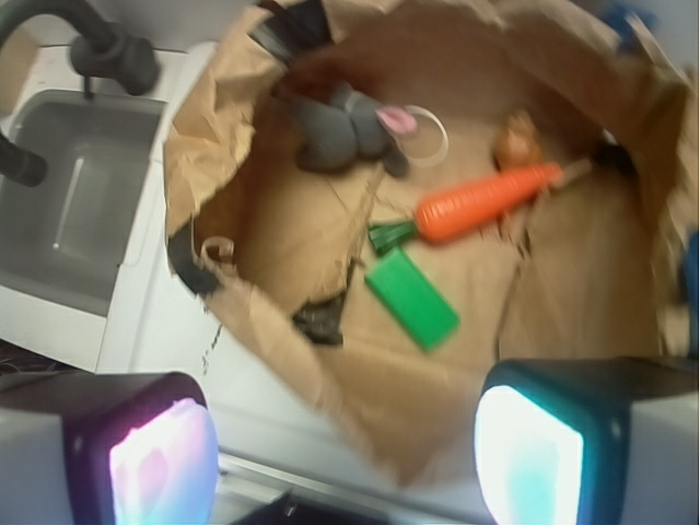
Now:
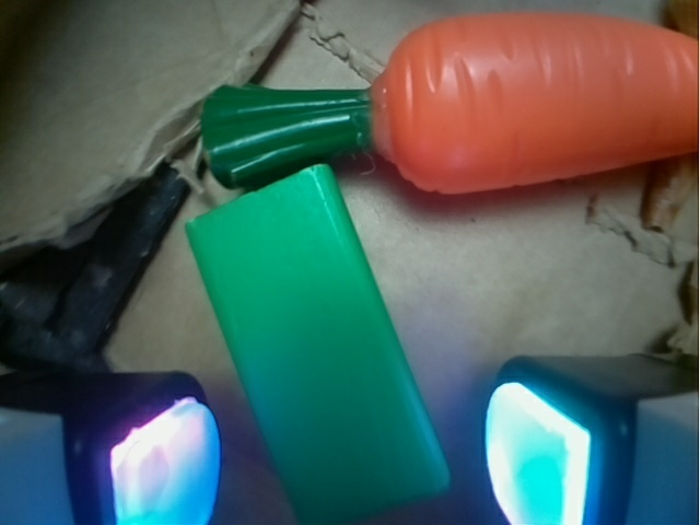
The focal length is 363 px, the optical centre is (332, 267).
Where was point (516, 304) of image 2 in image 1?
[468, 270]
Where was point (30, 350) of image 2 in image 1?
[318, 331]
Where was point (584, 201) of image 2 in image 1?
[479, 233]
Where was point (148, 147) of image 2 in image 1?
[346, 253]
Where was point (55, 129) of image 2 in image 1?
[294, 255]
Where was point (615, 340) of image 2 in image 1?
[502, 272]
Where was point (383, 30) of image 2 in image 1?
[400, 195]
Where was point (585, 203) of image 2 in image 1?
[479, 233]
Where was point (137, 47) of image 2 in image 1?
[317, 219]
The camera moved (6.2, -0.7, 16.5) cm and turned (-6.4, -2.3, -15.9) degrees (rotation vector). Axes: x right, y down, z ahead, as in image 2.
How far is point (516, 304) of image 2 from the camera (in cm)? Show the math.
Match in image 1: (468, 270)
Lens distortion: small
Without the rotation = (468, 270) rotated by (6.4, 2.3, 15.9) degrees = (484, 269)
Shift in y = 269 - 304 = -35 px
Pixels from centre = 269 - 267 = 2 px
Depth = (focal length * move down - pixels from centre * move ahead) / shift = (363 * (-0.7) - 2 * 16.5) / (-35) = (-254.1 - 33) / (-35) = -287.1 / (-35) = 8.2 cm
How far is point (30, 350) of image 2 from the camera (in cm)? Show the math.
Match in image 1: (318, 331)
Lens distortion: too large to triangulate
Depth ≈ 7.8 cm
